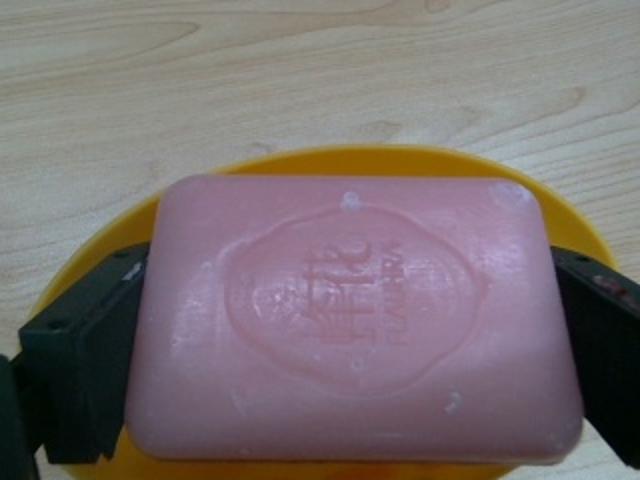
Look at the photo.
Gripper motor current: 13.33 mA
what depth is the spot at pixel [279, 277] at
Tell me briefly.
Along the camera's viewing axis, the spot at pixel [279, 277] is 7.5 cm out.

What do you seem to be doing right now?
I seem to be gripping a bar of soap over a yellow dish, either picking it up or putting it down.

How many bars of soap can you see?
I can see one bar of soap.

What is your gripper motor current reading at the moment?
13.33 mA

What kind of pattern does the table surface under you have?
a light wood grain

